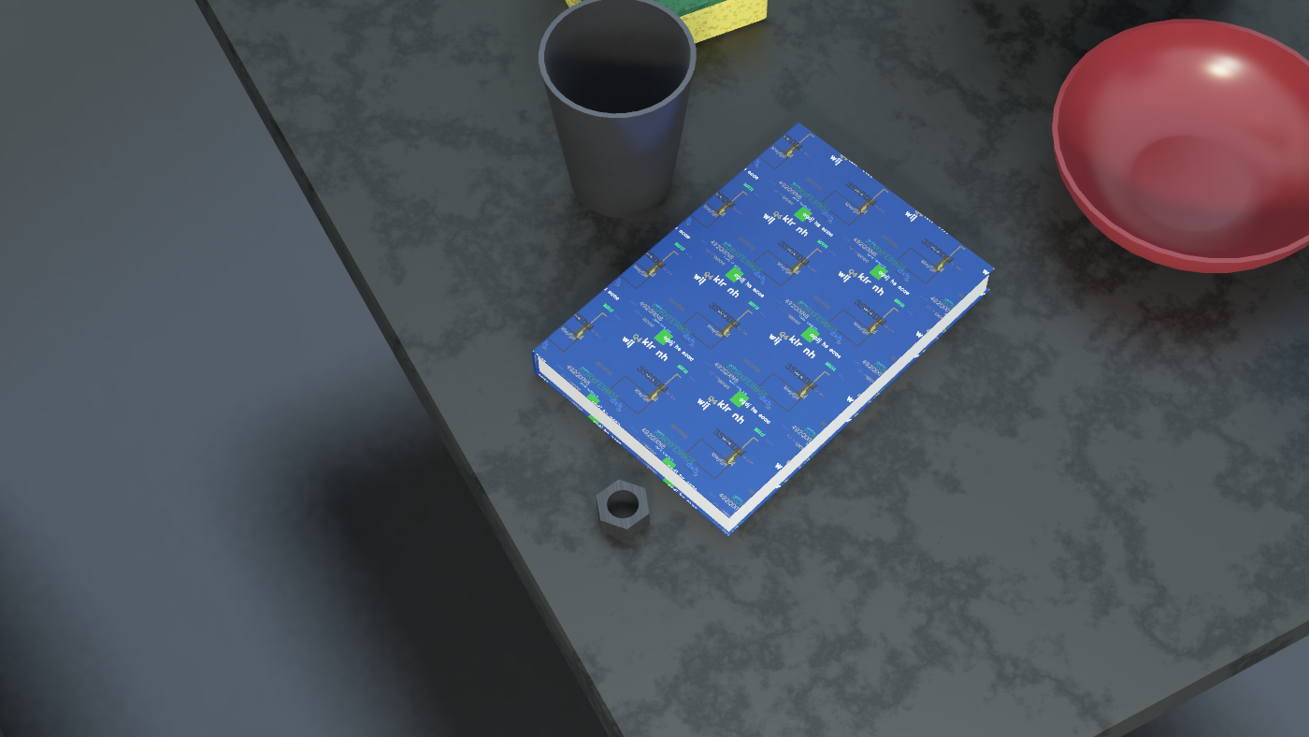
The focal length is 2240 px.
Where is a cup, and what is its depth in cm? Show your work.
Position in the image: (619, 78)
Opposite edges: (551, 108), (685, 108)
Span in pixels = 685 - 551 = 134 px
Physical span ≈ 7.1 cm
Depth = focal length × physical span / span in pixels = 2240 × 7.1 / 134 = 118.7 cm
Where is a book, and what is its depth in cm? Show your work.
Position in the image: (762, 325)
Opposite edges: (677, 227), (855, 416)
Span in pixels = √((855 - 677)² + (416 - 227)²) = 260 px
Physical span ≈ 14.7 cm
Depth = focal length × physical span / span in pixels = 2240 × 14.7 / 260 = 126.6 cm
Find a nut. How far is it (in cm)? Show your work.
Position in the image: (619, 496)
Opposite edges: (618, 480), (628, 540)
Span in pixels = √((628 - 618)² + (540 - 480)²) = 61 px
Physical span ≈ 3.2 cm
Depth = focal length × physical span / span in pixels = 2240 × 3.2 / 61 = 117.5 cm
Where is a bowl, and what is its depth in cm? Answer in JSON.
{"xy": [1189, 144], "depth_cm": 128.8}
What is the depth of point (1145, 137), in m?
1.291
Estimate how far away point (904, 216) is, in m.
1.242
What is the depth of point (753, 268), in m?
1.225
